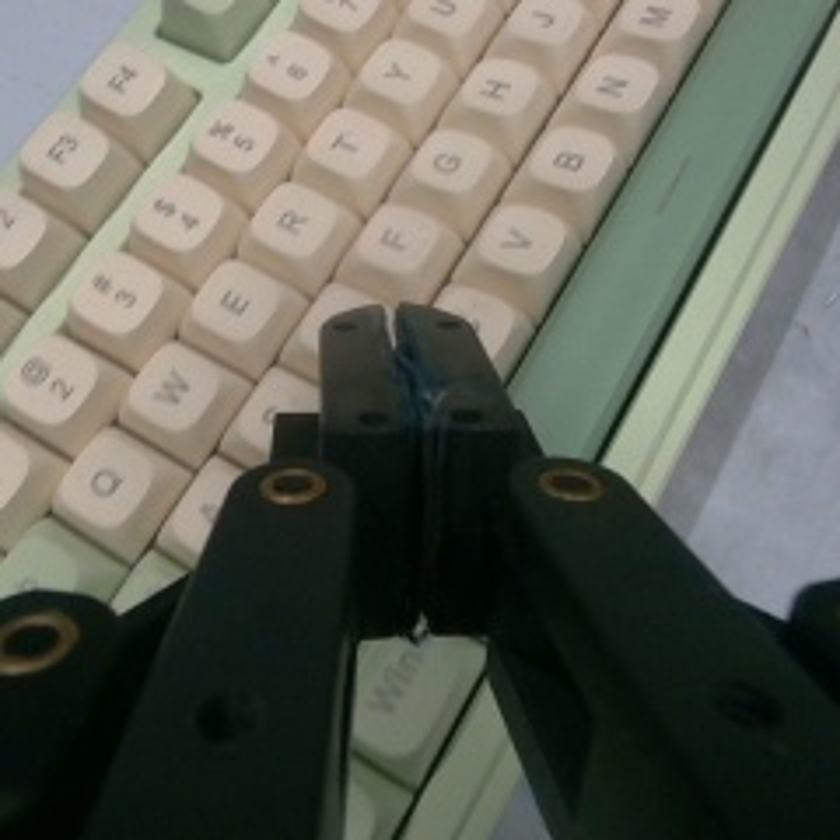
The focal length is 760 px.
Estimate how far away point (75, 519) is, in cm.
12.3
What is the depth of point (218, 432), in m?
0.129
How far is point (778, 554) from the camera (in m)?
0.133
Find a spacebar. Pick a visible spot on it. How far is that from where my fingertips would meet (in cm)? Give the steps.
Where the fingertips would meet: at (384, 388), depth ≈ 10.8 cm
Spacebar: at (582, 362), depth ≈ 12.2 cm
Ahead = object depth - fingertip depth = 12.2 - 10.8 = 1.4 cm
Right of the fingertips ≈ 3.3 cm
Down from the fingertips ≈ -0.5 cm
Straight-line distance = √(ahead² + right² + down²) = √(1.4² + 3.3² + (-0.5)²) = 3.6 cm
